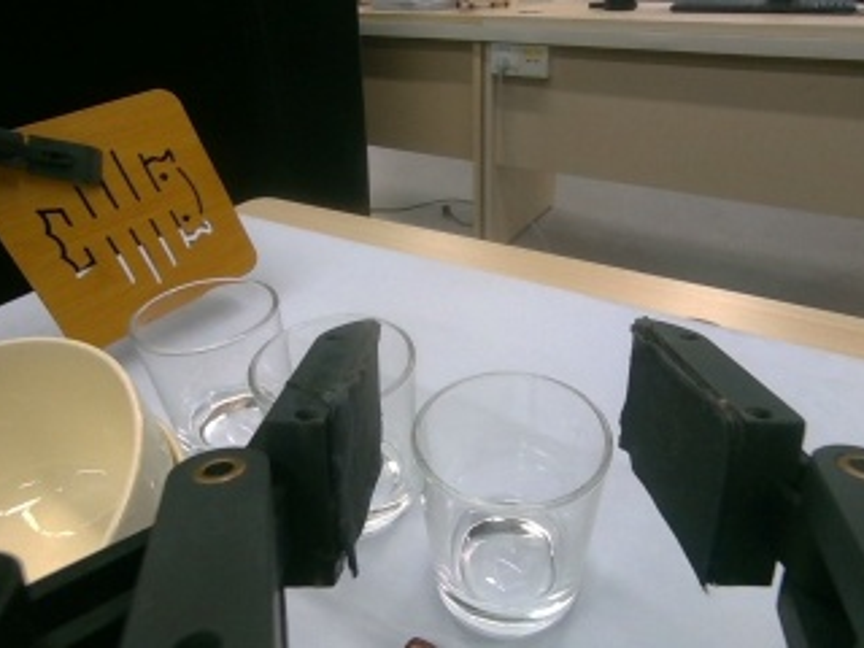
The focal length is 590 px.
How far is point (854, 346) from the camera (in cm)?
43.0
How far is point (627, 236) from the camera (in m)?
2.18
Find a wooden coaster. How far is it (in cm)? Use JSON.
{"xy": [112, 241], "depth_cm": 38.5}
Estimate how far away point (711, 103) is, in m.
1.46
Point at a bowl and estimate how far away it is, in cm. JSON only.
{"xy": [28, 457], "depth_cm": 21.0}
